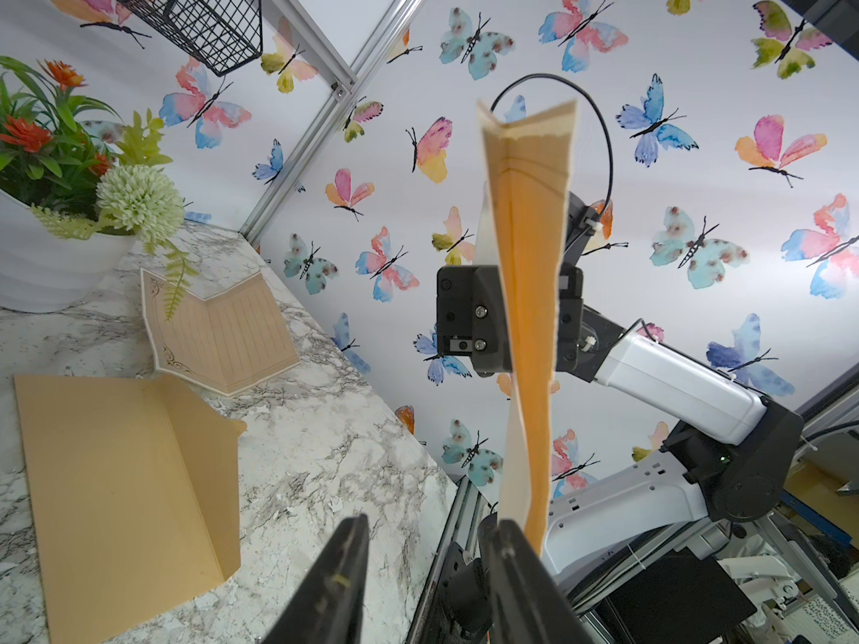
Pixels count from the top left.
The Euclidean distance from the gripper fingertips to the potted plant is 42.0 centimeters.
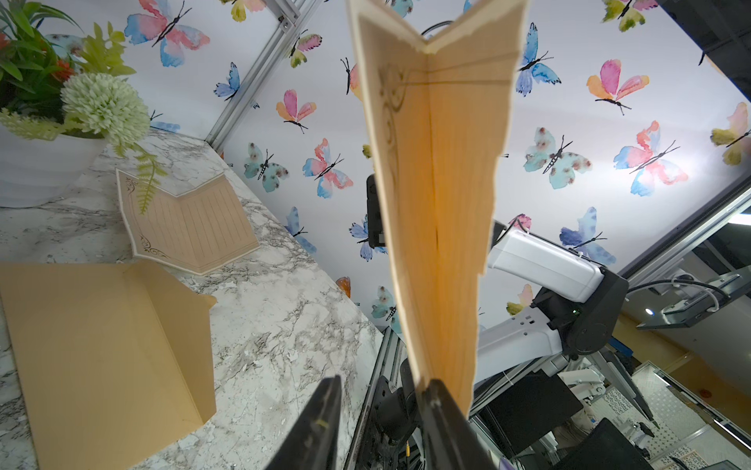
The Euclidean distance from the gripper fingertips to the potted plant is 37.8 centimeters.
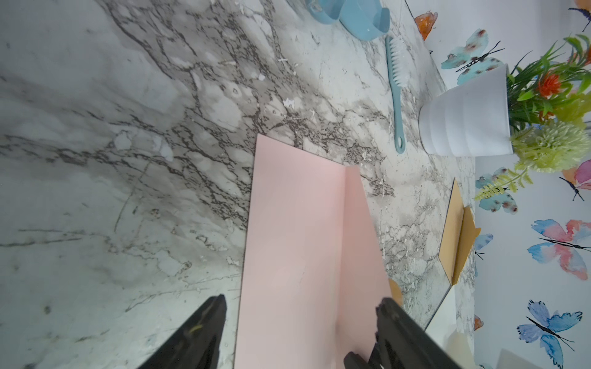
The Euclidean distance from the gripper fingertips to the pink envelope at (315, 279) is 10.0 centimeters.
